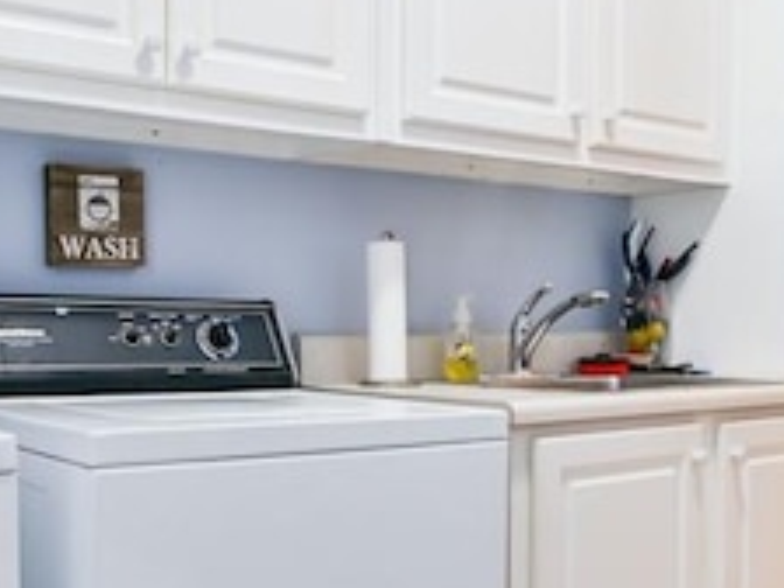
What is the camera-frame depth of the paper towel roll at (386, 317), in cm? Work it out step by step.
Edges: (386, 232), (386, 384)
True size parallel to the image plane ≈ 30.8 cm
Size in the image = 384 - 232 = 152 px
Focal length ≈ 1090 px
Distance = focal length × true size / size in the image = 1090 × 30.8 / 152 = 220.9 cm
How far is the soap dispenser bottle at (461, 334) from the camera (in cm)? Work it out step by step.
Edges: (458, 297), (468, 383)
True size parallel to the image plane ≈ 18.9 cm
Size in the image = √((468 - 458)² + (383 - 297)²) = 87 px
Distance = focal length × true size / size in the image = 1090 × 18.9 / 87 = 236.8 cm
